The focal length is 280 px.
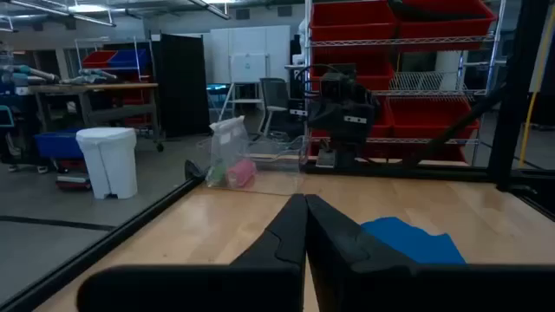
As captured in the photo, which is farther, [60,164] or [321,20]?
[60,164]

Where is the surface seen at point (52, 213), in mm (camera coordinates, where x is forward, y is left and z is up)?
(2250, 1838, -447)

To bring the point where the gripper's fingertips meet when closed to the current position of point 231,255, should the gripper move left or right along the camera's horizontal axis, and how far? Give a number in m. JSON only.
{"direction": "left", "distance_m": 0.082}

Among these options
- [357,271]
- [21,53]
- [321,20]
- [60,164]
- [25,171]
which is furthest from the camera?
[21,53]

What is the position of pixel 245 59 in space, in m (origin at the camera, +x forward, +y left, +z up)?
(4.936, 0.591, 1.747)

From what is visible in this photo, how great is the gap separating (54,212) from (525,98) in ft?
9.689

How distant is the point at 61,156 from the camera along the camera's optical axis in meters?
2.648

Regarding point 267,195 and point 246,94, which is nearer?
point 267,195

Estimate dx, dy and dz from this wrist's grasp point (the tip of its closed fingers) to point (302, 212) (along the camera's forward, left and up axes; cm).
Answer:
(-2.4, 0.3, 0.3)

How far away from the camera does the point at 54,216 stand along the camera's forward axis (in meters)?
2.216

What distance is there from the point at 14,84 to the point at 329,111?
12.856 feet

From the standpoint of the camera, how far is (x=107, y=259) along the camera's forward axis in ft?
1.355

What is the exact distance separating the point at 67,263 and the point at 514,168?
95.0cm

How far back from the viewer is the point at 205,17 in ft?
17.044

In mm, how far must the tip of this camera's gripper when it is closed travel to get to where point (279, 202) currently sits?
489

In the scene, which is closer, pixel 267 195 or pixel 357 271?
pixel 357 271

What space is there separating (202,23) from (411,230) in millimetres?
5680

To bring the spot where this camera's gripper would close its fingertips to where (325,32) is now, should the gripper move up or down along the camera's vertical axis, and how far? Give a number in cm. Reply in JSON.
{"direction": "up", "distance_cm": 84.7}

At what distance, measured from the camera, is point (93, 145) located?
233.2cm

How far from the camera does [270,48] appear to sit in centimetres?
482.6

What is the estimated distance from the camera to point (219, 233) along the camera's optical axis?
0.479 meters

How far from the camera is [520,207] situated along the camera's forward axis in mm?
548

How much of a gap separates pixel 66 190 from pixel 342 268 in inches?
134.26

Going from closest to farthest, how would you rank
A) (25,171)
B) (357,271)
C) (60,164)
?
(357,271), (60,164), (25,171)

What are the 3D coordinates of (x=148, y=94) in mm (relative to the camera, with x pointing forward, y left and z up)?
(4059, 1898, 925)

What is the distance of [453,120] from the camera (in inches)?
77.69

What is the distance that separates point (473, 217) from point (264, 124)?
293.9 cm
